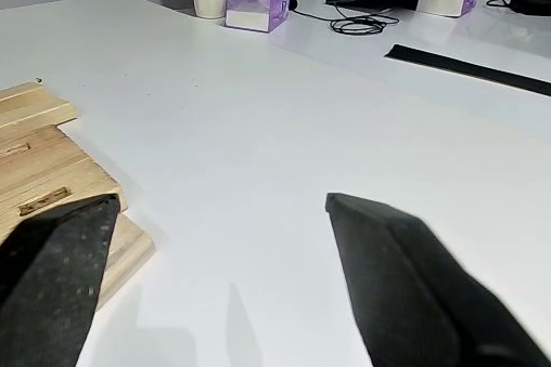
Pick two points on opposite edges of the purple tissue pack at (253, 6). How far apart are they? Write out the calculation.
True size ~ 12.6 cm
Edges: (226, 3), (288, 10)
Size in pixels = sqrt((288 - 226)**2 + (10 - 3)**2) = 62 px
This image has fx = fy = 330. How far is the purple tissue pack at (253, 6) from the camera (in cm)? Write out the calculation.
Depth = focal length * true size / size in pixels = 330 * 12.6 / 62 = 67.1 cm
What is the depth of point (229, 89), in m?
0.45
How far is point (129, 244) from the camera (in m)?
0.23
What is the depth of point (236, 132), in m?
0.37
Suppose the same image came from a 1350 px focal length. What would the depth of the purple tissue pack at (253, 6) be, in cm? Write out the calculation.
Depth = focal length * true size / size in pixels = 1350 * 12.6 / 62 = 274.4 cm
